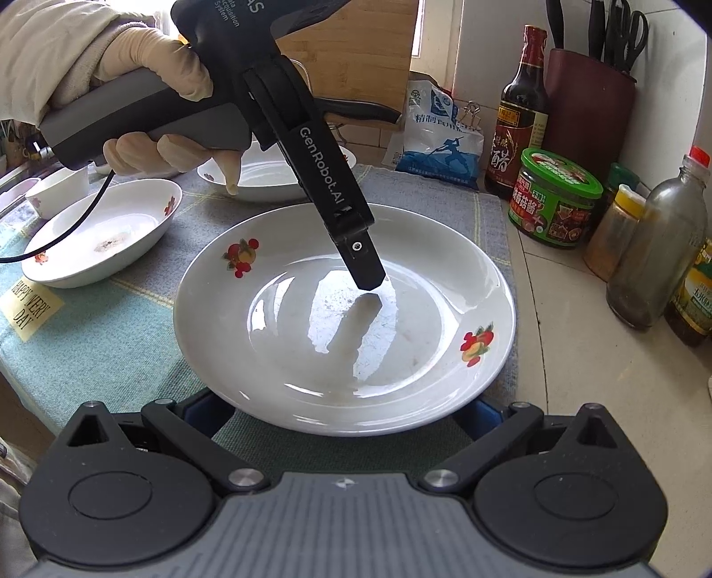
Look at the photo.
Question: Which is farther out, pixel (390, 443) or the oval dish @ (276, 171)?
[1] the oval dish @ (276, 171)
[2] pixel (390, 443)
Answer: 1

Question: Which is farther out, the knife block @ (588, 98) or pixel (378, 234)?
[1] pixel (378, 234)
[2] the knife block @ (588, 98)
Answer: 2

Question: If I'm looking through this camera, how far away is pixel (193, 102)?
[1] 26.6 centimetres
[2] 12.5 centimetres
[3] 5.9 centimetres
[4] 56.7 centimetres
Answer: 2

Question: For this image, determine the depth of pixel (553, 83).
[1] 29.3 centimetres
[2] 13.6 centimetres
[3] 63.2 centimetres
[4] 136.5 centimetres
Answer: 1

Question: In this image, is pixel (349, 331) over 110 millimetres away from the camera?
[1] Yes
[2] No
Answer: 1

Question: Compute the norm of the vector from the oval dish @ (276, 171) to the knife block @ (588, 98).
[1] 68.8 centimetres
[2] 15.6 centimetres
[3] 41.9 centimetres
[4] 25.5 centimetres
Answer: 3

